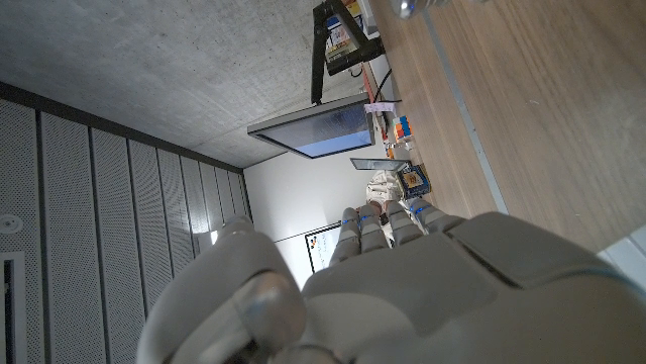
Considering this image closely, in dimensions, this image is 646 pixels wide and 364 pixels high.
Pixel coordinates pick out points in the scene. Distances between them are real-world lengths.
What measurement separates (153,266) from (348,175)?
1741 mm

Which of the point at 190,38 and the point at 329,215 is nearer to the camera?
the point at 190,38

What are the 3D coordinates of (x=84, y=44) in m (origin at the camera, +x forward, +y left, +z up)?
(0.951, 1.018, 0.577)

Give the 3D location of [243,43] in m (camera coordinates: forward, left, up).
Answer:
(1.150, 0.413, 0.704)

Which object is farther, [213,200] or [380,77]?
[213,200]

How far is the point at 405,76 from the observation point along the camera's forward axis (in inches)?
19.10

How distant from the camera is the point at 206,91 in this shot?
1.374m

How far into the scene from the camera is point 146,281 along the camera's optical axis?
51.86 inches

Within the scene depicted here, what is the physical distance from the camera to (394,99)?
790mm

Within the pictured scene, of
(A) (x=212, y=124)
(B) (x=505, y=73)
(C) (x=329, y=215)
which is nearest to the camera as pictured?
(B) (x=505, y=73)

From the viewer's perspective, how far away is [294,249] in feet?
7.878

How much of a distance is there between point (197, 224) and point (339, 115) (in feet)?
5.324

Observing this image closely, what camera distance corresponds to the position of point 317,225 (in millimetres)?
2388

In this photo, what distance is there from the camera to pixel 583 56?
129mm

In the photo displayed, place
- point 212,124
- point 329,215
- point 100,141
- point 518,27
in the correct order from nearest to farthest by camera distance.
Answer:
point 518,27 < point 100,141 < point 212,124 < point 329,215

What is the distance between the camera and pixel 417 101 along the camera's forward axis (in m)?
0.456

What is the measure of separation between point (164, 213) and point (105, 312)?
611 mm

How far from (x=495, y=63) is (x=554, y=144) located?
8.5 centimetres

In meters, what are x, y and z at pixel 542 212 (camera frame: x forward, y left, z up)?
(0.197, -0.192, -0.016)

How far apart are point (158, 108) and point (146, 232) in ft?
2.340

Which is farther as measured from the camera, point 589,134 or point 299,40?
point 299,40

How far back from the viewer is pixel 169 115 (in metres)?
1.486

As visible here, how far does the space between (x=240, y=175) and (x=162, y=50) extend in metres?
1.583
